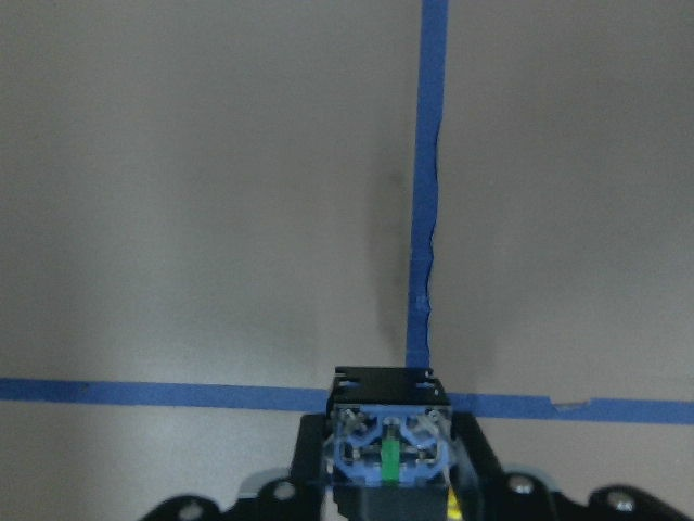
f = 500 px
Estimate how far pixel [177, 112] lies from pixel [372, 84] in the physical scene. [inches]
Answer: Just about 3.0 inches.
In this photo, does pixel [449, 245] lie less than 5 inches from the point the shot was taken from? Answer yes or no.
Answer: No
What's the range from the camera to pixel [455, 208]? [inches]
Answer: Close to 7.7 inches.
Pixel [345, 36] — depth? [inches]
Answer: The depth is 7.5 inches.
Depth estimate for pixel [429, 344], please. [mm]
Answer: 203 millimetres, roughly.
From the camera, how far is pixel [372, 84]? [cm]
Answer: That's 19.2 centimetres.
